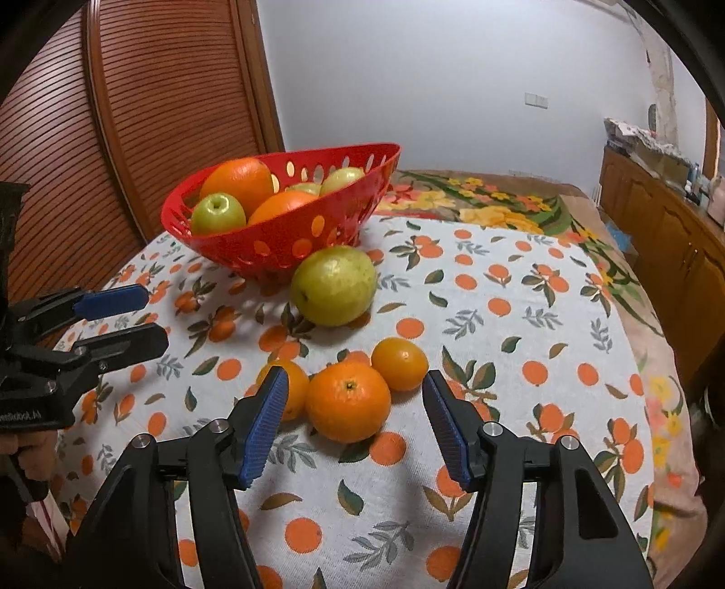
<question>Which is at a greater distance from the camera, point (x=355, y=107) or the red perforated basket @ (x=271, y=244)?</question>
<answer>Point (x=355, y=107) sits farther back.</answer>
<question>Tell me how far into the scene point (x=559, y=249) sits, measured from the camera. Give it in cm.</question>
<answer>About 26.1 centimetres.</answer>
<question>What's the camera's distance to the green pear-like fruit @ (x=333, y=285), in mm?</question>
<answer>The camera is 184 millimetres from the green pear-like fruit @ (x=333, y=285).</answer>
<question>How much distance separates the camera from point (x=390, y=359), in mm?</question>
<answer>Looks like 160 millimetres.</answer>
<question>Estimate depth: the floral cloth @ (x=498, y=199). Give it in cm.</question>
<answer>98.0 centimetres.</answer>
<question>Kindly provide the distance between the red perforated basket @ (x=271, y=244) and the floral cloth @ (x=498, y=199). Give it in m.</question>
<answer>I get 1.088 metres.</answer>
